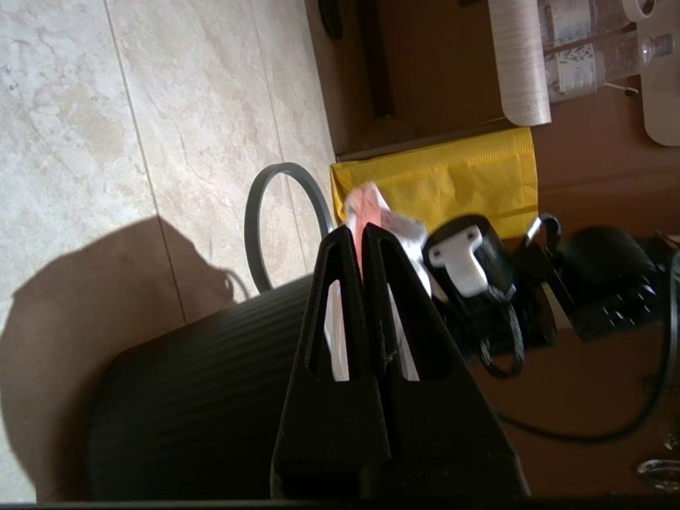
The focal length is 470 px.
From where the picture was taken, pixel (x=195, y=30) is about 55.6 cm away.
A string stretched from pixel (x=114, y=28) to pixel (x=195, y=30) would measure 12.9 cm.
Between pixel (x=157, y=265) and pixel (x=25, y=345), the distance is 15.1 cm.
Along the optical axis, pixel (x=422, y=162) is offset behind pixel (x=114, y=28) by 38.6 cm.
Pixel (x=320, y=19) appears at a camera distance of 88.2 cm.
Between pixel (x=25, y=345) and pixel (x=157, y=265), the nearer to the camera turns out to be pixel (x=25, y=345).
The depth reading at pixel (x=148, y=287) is 46.4 cm.
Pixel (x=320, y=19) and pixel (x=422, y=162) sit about 34.1 cm from each other.
